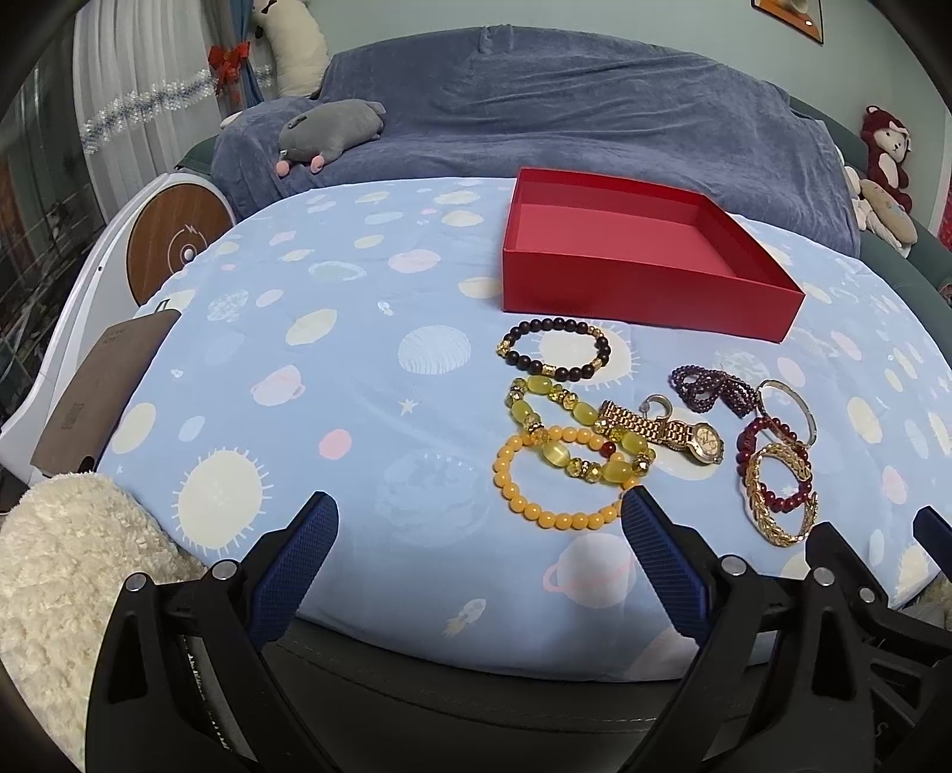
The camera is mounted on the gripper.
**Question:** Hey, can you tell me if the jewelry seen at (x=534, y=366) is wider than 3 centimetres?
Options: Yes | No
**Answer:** Yes

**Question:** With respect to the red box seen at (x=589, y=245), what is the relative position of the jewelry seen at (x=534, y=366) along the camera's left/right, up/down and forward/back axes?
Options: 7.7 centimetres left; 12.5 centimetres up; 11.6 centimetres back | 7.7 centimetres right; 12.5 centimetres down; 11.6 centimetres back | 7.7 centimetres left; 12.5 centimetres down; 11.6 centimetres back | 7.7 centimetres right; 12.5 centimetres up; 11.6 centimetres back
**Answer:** 7.7 centimetres left; 12.5 centimetres down; 11.6 centimetres back

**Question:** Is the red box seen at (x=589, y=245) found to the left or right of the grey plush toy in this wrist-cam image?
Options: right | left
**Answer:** right

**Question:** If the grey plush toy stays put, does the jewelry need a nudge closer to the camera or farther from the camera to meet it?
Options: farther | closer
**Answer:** farther

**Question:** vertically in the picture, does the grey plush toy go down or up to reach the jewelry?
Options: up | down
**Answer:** down

